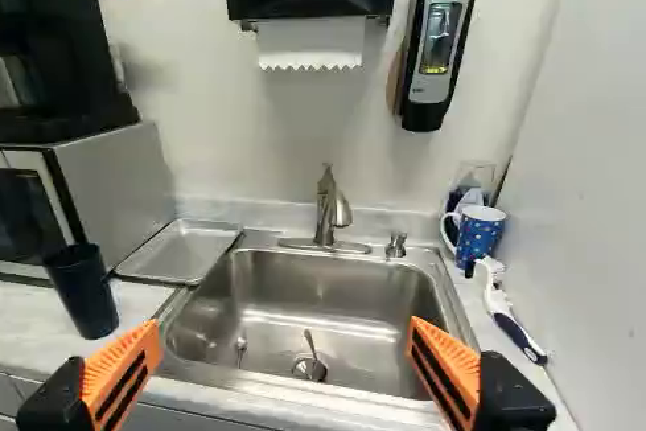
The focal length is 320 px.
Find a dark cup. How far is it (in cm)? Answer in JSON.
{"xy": [77, 267], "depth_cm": 51.5}
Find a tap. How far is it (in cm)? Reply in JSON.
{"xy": [332, 205], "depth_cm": 65.4}
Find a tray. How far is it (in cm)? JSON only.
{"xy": [180, 255], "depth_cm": 85.9}
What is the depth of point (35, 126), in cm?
59.9
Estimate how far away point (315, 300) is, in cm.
90.9
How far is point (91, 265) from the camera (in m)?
0.534
